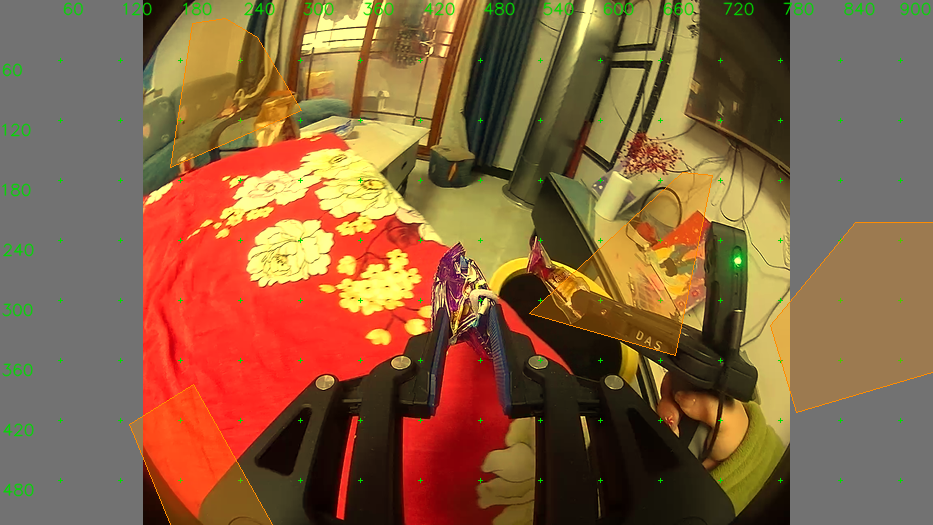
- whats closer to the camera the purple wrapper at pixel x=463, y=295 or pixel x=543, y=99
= purple wrapper at pixel x=463, y=295
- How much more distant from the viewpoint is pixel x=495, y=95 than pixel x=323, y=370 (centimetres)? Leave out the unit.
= 137.6
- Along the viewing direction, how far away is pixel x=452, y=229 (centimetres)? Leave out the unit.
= 135.2
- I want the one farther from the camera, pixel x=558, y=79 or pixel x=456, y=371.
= pixel x=558, y=79
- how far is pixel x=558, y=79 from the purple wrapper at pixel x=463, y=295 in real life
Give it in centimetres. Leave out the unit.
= 172.1
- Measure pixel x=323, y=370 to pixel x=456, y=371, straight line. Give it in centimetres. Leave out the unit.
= 10.3
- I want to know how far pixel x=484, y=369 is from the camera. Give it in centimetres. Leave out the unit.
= 18.5
